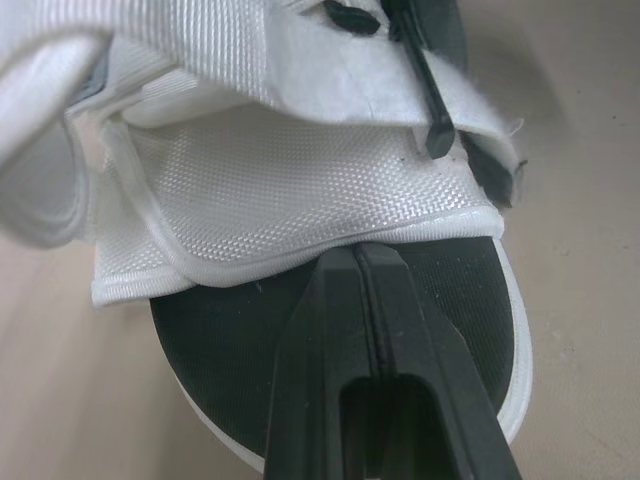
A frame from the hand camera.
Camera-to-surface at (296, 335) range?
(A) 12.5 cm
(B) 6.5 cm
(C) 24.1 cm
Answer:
B
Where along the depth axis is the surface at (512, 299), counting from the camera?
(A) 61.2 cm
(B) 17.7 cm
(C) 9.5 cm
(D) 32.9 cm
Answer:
C
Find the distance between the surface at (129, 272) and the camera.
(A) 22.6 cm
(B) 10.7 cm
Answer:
B
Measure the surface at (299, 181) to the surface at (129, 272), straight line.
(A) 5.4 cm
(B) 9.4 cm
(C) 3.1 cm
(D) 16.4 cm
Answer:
A
